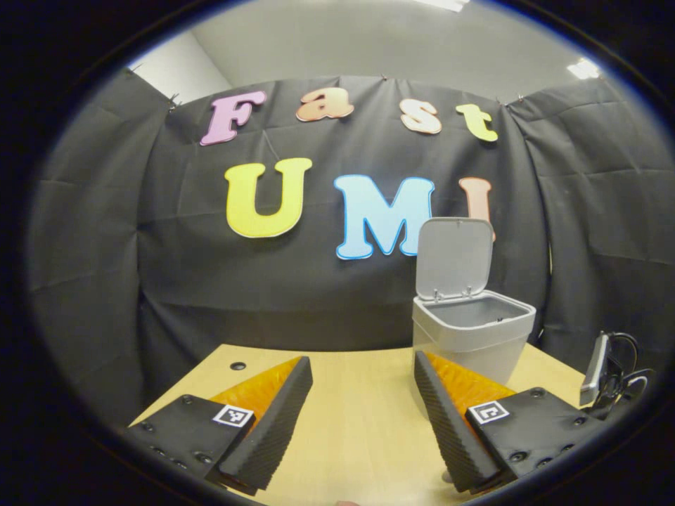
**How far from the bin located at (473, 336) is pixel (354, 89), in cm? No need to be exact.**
About 119cm.

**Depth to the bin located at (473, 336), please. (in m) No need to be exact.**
About 0.31m.

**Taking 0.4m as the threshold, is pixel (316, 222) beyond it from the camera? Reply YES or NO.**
YES.

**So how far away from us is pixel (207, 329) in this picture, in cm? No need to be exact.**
About 85cm.

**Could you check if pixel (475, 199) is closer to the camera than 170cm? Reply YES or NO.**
YES.

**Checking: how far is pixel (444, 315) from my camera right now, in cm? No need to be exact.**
About 50cm.

